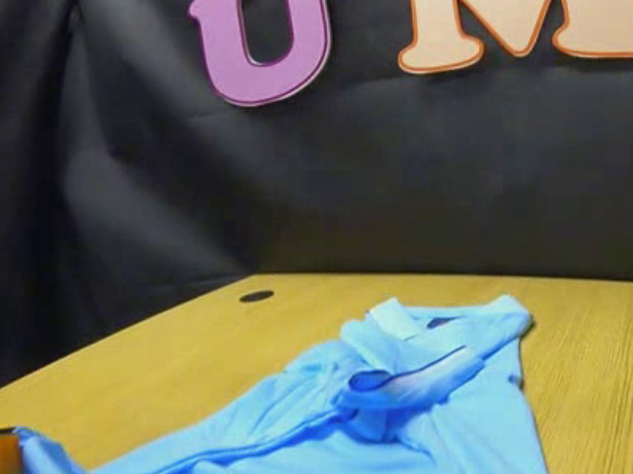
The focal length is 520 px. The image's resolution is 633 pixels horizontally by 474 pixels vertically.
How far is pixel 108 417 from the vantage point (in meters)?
0.420

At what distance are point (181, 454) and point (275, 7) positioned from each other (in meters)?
0.729

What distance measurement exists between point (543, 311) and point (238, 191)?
21.40 inches

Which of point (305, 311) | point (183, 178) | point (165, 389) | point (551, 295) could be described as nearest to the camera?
point (165, 389)

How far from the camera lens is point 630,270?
57.3 centimetres

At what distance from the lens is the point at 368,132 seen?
0.725 m

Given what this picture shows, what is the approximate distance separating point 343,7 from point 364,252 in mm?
441

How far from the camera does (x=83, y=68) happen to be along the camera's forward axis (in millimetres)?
968

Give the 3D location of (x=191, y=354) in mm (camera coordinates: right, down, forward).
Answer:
(-145, 141, 549)

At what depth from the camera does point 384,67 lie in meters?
0.691

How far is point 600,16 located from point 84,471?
772 mm

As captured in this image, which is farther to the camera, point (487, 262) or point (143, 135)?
point (143, 135)

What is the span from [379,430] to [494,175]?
0.466 meters

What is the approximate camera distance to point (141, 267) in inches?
37.47

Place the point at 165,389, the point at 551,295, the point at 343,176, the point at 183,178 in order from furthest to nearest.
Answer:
the point at 183,178 > the point at 343,176 > the point at 551,295 > the point at 165,389

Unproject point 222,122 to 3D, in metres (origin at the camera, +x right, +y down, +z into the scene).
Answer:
(-0.163, -0.225, 0.839)

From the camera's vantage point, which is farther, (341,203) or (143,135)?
(143,135)

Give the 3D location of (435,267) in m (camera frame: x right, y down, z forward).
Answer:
(0.171, 0.048, 0.722)

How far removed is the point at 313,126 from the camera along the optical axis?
0.762 metres

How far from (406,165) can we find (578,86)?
265mm

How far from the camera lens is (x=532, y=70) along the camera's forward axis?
1.951ft

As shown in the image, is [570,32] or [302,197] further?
[302,197]

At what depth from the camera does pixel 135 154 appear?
0.951 metres
